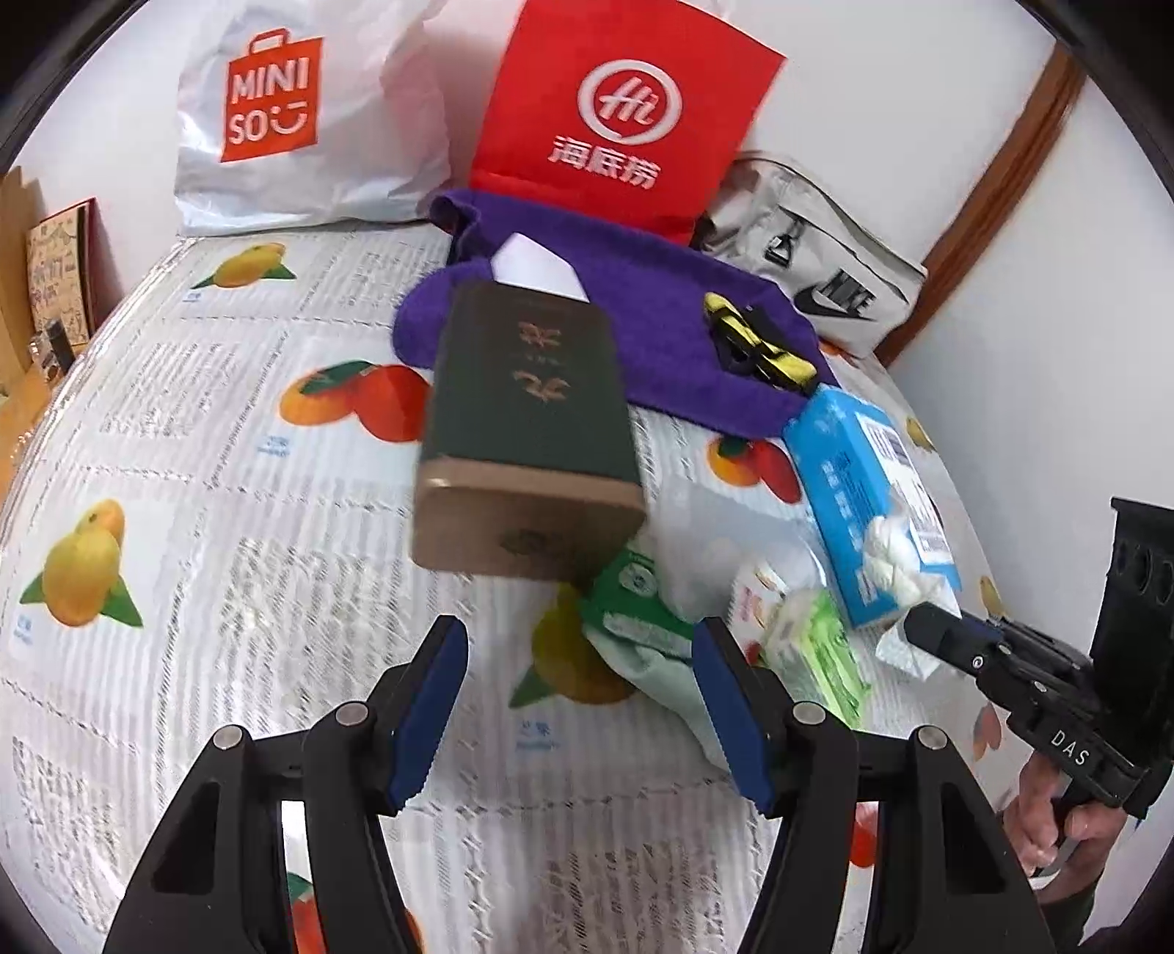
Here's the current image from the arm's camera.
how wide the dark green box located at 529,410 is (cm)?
7.4 cm

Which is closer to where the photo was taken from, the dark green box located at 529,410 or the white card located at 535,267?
The dark green box

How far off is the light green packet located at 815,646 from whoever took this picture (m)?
0.158 m

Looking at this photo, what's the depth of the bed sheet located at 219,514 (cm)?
14.9 cm

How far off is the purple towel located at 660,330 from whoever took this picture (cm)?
33.0 cm

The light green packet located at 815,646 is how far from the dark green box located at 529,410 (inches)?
5.7 in

